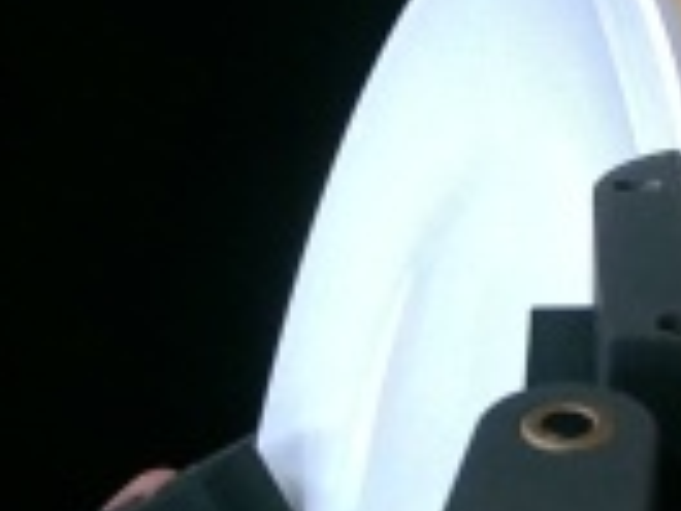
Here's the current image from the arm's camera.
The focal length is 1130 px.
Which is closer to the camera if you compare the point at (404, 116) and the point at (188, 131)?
point at (404, 116)
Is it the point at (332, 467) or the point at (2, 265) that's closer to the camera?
point at (332, 467)
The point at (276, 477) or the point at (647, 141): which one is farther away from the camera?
point at (276, 477)
